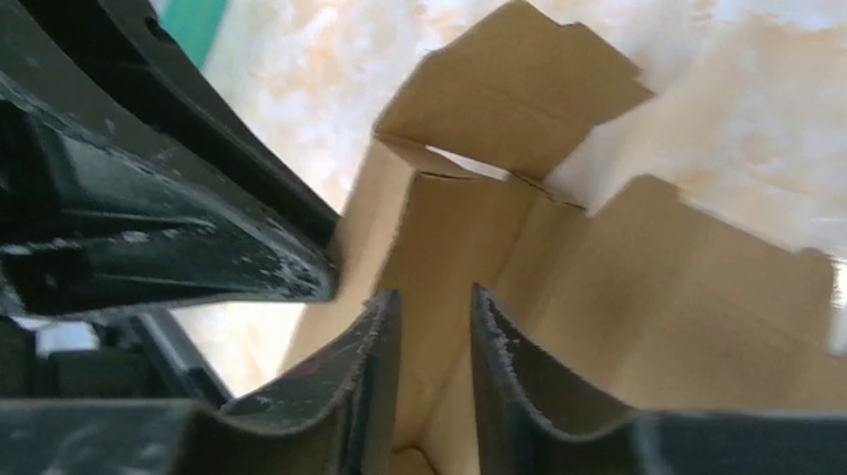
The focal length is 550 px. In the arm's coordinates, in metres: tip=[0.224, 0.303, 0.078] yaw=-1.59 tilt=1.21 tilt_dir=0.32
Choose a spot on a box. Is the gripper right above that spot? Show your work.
Box: pixel (667, 305)
Spot straight below the gripper: (559, 310)
Gap right in the picture: about 0.039 m
Gap up in the picture: about 0.000 m
Picture right, in the arm's axes = (cos(yaw), sin(yaw)) = (cos(-1.59), sin(-1.59)) = (-0.019, -1.000)
Picture up, in the arm's axes = (-sin(yaw), cos(yaw)) = (1.000, -0.019)
Move = gap right * picture right + gap up * picture up = 0.039 * (-0.019, -1.000) + 0.000 * (1.000, -0.019) = (-0.001, -0.039) m
New position = tip + move = (0.224, 0.303) + (-0.001, -0.039) = (0.223, 0.264) m
Length of the move = sqrt((-0.001)^2 + (-0.039)^2) = 0.039 m
Lined up (within 0.02 m)? 0.039 >= 0.02, so no
